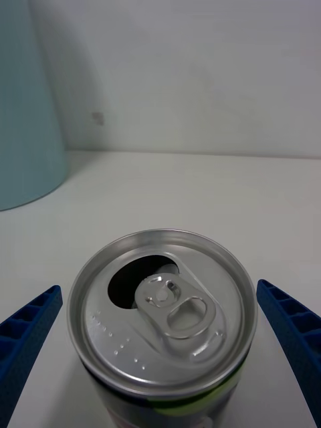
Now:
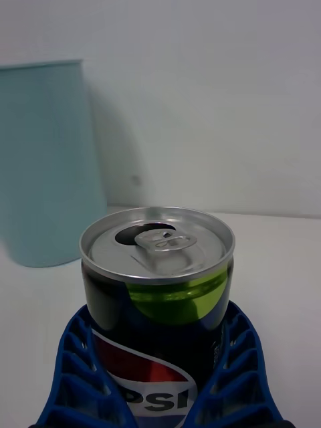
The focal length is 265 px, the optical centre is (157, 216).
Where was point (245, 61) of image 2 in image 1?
out of view
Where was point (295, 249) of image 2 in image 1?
[271, 186]
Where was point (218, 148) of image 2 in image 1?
[189, 75]
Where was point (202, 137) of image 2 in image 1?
[170, 61]
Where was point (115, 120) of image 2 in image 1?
[67, 40]
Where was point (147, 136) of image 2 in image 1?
[107, 61]
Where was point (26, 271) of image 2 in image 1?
out of view
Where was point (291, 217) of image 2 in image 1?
[267, 157]
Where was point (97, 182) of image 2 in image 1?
[48, 113]
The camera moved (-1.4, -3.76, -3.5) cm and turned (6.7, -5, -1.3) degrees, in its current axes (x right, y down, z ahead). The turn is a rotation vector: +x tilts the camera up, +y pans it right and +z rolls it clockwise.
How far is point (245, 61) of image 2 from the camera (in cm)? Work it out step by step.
Match in image 1: out of view, so can't triangulate
Depth ≈ 30.4 cm
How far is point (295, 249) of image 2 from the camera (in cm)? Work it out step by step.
Match in image 1: (271, 186)
Lens distortion: small
With the camera's turn undone = (271, 186) rotated by (-6.7, 5, 1.3) degrees = (299, 219)
Disparity in y = 219 - 249 = -30 px
Pixels from centre = 219 - 216 = 3 px
Depth = (focal length · move down - pixels from centre · move ahead) / disparity = (265 · (-3.76) - 3 · (-3.5)) / (-30) = (-996.4 - (-10.5)) / (-30) = -985.9 / (-30) = 32.9 cm
